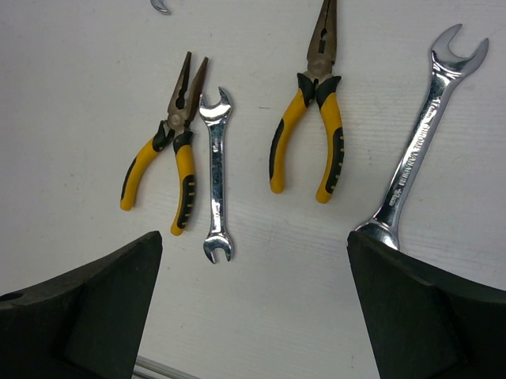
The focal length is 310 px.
Prompt: For a vector drawn from the small wrench at (215,174) to the large wrench at (419,142) in image coordinates, does its horizontal component point left or right? Answer in JSON.
Response: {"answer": "right"}

Prompt: Which way would a fan aimed from the large wrench at (419,142) at the small wrench at (215,174) push the air, right or left as seen by the camera? Answer in JSON.
Response: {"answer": "left"}

